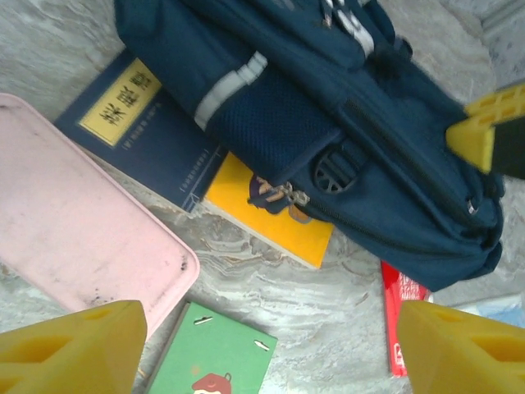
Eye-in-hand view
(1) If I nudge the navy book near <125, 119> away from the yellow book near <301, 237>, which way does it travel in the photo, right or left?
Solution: left
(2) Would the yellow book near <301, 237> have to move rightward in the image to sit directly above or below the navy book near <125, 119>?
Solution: no
